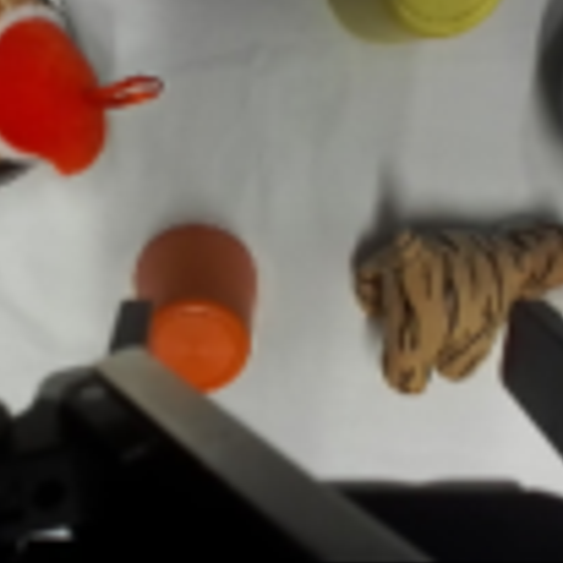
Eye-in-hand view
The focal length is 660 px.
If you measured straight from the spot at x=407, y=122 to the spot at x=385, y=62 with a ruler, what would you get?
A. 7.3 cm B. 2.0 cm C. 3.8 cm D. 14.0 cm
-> C
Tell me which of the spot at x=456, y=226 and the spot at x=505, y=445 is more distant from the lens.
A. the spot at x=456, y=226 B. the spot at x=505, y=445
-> B
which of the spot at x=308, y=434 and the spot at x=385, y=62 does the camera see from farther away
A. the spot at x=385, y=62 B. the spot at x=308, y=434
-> B
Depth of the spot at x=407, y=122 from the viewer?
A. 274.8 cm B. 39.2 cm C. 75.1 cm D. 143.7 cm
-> B
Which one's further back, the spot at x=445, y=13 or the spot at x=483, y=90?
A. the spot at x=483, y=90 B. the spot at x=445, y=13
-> A
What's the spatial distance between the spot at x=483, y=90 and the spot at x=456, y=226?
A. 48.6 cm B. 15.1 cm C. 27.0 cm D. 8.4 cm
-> D
